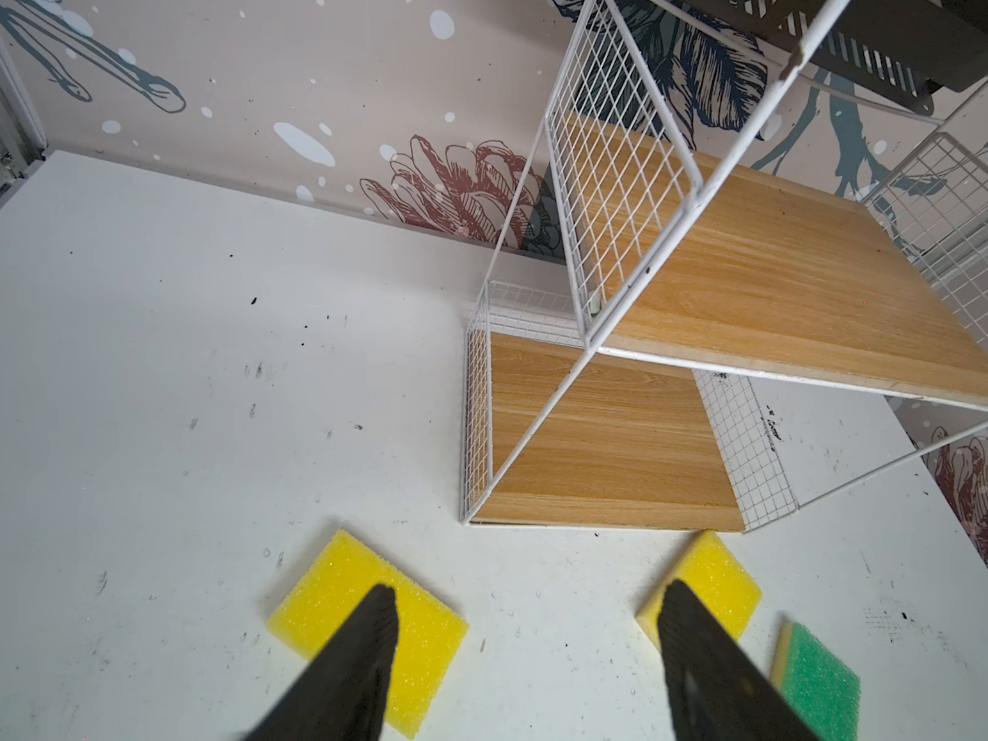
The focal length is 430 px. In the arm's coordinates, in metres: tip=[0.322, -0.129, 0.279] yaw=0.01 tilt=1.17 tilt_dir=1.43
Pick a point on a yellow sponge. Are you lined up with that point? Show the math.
Yellow sponge: pixel (347, 569)
Spot straight below the gripper: (388, 688)
Gap right in the picture ~ -0.042 m
Gap up in the picture ~ 0.062 m
Picture right, in the arm's axes = (cos(yaw), sin(yaw)) = (cos(0.01), sin(0.01)) = (1.000, 0.010)
Picture up, in the arm's axes = (-sin(yaw), cos(yaw)) = (-0.010, 1.000)
Move = gap right * picture right + gap up * picture up = -0.042 * (1.000, 0.010) + 0.062 * (-0.010, 1.000) = (-0.043, 0.062) m
Target = tip + move = (0.322, -0.129) + (-0.043, 0.062) = (0.279, -0.067) m
Distance to move = sqrt((-0.043)**2 + 0.062**2) = 0.075 m
Lined up (within 0.02 m)? 0.075 >= 0.02, so no
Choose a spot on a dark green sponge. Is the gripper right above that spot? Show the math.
Dark green sponge: pixel (816, 684)
Spot straight below the gripper: (388, 688)
Gap right in the picture ~ 0.357 m
Gap up in the picture ~ 0.004 m
Picture right, in the arm's axes = (cos(yaw), sin(yaw)) = (cos(0.01), sin(0.01)) = (1.000, 0.010)
Picture up, in the arm's axes = (-sin(yaw), cos(yaw)) = (-0.010, 1.000)
Move = gap right * picture right + gap up * picture up = 0.357 * (1.000, 0.010) + 0.004 * (-0.010, 1.000) = (0.357, 0.008) m
Target = tip + move = (0.322, -0.129) + (0.357, 0.008) = (0.679, -0.121) m
Distance to move = sqrt(0.357**2 + 0.008**2) = 0.357 m
Lined up (within 0.02 m)? 0.357 >= 0.02, so no
